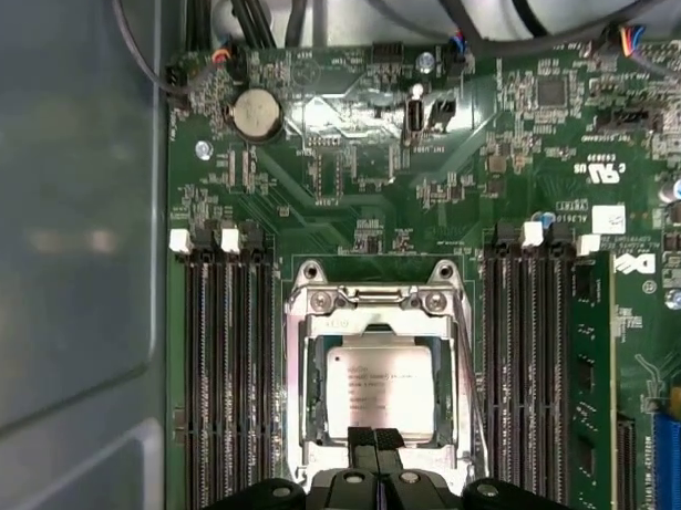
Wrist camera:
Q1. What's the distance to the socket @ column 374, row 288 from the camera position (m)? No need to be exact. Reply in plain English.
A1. From where the picture was taken, the socket @ column 374, row 288 is about 0.18 m away.

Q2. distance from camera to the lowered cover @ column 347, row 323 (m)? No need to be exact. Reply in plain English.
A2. The lowered cover @ column 347, row 323 is at a depth of 0.18 m.

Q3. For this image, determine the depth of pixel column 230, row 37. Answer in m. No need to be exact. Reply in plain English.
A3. From the lens, pixel column 230, row 37 is about 0.21 m away.

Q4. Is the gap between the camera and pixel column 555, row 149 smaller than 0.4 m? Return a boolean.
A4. True

